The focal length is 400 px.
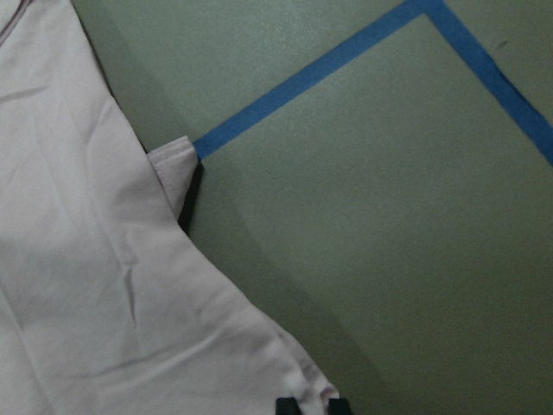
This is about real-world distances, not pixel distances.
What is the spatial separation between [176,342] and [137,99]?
12.0cm

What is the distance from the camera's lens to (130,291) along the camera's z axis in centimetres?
18.0

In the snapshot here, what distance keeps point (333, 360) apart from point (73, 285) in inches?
4.91

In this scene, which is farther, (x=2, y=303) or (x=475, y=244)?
(x=2, y=303)

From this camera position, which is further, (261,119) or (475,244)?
(261,119)

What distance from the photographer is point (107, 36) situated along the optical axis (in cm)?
21.4

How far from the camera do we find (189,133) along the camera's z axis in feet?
0.635

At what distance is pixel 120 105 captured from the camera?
0.204m

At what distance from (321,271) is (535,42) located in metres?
0.132

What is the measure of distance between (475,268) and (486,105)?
69 millimetres

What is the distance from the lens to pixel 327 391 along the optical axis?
0.502 feet

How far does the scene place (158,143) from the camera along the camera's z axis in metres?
0.196

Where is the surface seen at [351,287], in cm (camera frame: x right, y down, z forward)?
(3.1, 3.4, 16.6)

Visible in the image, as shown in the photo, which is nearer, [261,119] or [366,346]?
[366,346]

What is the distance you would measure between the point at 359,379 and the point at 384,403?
1.2 cm

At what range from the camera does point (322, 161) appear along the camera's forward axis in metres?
0.178

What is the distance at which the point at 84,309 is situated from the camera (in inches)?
7.34

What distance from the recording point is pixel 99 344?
0.597 ft

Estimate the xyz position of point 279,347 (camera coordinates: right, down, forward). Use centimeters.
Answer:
(0.1, 5.7, 16.1)

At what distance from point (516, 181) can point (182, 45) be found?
167 millimetres

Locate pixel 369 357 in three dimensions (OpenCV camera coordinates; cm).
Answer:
(3.7, 6.0, 15.9)
